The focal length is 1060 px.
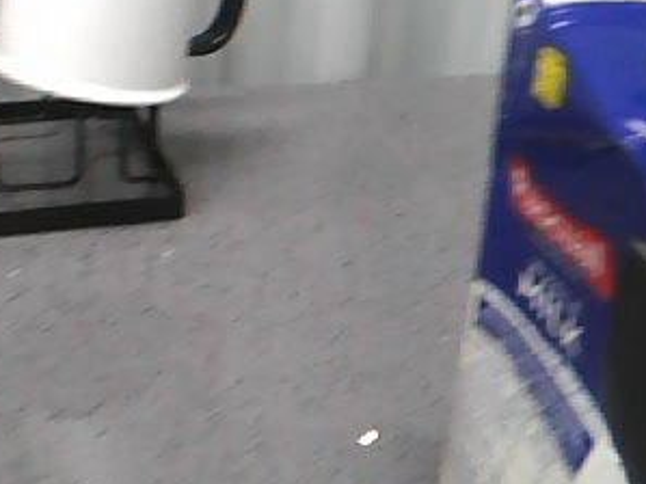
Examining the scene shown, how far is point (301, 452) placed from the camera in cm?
40.5

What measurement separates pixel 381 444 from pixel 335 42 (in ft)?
1.151

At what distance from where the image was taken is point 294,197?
0.572 meters

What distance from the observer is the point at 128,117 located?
596mm

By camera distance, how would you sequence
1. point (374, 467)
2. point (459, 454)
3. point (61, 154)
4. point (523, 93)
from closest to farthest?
point (523, 93) → point (459, 454) → point (374, 467) → point (61, 154)

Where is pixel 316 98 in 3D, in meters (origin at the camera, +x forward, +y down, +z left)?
(0.691, -0.093, 0.004)

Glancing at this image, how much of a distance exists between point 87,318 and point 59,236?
0.067 m

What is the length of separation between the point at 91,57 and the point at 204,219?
12.9cm

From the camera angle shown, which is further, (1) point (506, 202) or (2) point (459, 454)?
(2) point (459, 454)

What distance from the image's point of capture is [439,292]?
20.14 inches

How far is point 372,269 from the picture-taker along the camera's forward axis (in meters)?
0.522

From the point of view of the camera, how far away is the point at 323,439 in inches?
16.25

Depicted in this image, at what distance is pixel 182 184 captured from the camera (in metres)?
0.567

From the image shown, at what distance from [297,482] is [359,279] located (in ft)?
0.455

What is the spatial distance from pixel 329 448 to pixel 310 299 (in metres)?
0.095

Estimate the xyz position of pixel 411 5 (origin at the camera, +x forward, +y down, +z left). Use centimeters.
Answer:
(71.0, -15.9, -6.0)

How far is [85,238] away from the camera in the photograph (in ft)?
1.666

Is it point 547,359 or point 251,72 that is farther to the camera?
point 251,72

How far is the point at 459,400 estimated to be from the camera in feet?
1.087

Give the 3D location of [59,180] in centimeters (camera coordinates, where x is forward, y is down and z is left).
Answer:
(53.9, -3.1, 13.5)

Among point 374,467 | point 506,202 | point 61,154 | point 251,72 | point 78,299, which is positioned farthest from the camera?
point 251,72

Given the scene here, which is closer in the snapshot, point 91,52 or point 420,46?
point 91,52

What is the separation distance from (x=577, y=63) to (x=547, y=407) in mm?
91
